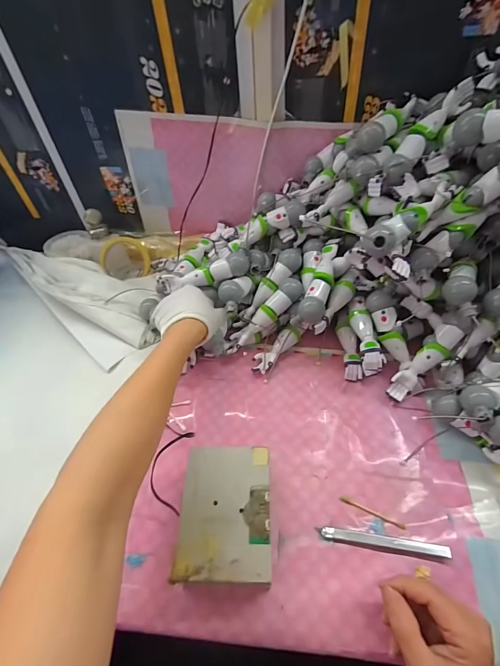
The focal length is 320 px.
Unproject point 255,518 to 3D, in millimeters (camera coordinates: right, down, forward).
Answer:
(5, 184, 320)

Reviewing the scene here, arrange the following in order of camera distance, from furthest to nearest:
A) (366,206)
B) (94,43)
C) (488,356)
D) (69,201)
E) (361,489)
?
(94,43) > (69,201) > (366,206) > (488,356) > (361,489)

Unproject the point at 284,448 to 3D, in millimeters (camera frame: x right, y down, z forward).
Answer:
(45, 150, 420)

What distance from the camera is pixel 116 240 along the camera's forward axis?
2.091ft

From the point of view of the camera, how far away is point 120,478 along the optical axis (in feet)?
0.827

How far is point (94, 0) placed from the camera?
0.714m

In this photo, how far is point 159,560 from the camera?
0.349 meters

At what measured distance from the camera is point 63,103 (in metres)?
0.539

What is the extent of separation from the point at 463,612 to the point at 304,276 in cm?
40.7

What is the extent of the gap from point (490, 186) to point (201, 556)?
0.505 metres

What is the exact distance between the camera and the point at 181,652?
0.499 m

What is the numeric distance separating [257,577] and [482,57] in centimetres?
66.0

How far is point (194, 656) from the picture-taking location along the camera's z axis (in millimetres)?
501

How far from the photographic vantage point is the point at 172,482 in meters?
0.404

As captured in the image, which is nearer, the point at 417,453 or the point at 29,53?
the point at 417,453

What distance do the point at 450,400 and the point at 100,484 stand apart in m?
0.402

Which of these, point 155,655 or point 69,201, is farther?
point 69,201

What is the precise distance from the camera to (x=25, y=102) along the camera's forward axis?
0.540m

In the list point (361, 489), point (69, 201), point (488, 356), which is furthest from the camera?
point (69, 201)

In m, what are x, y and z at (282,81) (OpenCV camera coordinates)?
(0.048, -0.366, 0.470)

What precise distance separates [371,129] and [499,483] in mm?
467

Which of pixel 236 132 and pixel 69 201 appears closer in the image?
pixel 236 132

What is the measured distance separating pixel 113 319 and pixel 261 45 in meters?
0.454
